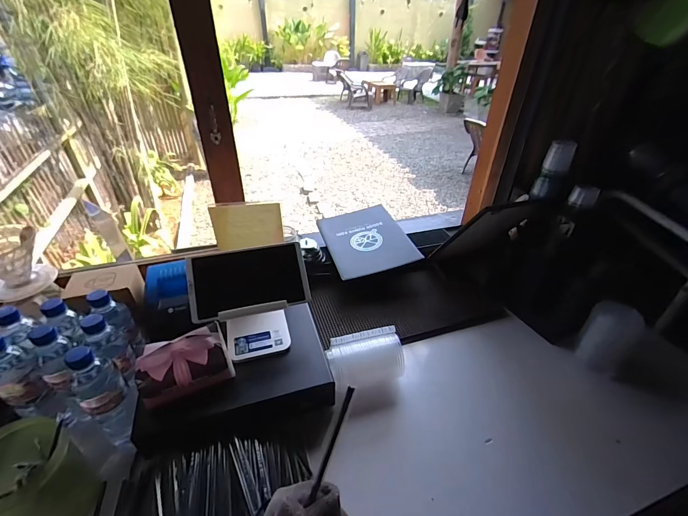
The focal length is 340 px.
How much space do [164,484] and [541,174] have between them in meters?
1.03

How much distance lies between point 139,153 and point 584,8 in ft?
8.79

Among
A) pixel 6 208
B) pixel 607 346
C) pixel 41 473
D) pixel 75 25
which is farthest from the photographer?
pixel 6 208

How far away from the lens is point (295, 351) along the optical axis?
2.158ft

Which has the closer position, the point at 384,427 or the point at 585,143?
the point at 384,427

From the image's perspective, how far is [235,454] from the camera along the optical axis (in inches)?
21.32

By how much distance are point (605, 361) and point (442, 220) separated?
681 mm

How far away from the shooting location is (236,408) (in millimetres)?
588

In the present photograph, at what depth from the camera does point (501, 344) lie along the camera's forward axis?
2.864 ft

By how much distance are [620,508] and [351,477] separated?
50.4cm

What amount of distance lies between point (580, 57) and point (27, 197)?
9.294 feet

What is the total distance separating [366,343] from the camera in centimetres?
69.1

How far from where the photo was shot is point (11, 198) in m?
1.95

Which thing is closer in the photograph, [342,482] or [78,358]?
[78,358]

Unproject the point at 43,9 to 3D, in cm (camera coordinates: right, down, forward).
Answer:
(-147.0, -121.3, 163.8)

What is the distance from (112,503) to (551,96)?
1.21m

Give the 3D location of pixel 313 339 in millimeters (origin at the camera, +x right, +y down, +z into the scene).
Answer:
(-61, 166, 685)

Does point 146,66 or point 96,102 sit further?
point 96,102

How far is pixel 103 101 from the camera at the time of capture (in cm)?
220.8

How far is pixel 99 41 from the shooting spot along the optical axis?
1583 mm

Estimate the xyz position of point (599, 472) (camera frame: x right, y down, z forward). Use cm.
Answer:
(50.2, 42.2, 66.0)

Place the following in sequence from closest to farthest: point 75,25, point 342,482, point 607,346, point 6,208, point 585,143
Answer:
point 342,482, point 607,346, point 585,143, point 75,25, point 6,208

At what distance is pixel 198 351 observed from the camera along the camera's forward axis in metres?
0.56
